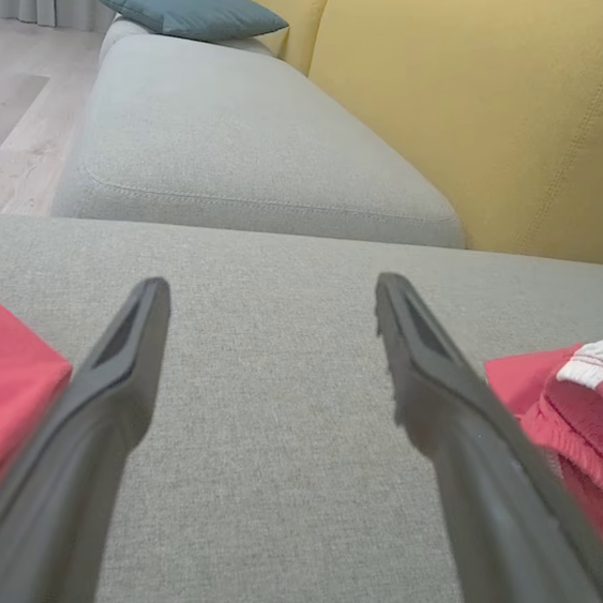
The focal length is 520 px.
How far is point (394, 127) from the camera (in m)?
1.062
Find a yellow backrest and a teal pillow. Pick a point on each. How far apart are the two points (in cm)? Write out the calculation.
Yellow backrest: at (561, 91), depth ≈ 65.9 cm
Teal pillow: at (195, 11), depth ≈ 160.4 cm
Difference in the image plane ≈ 80.1 cm
Depth difference = 160.4 - 65.9 = 94.5 cm
Distance = √(difference in the image plane² + depth difference²) = √(80.1² + 94.5²) = 123.9 cm
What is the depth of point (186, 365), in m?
0.293
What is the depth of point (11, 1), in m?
3.234
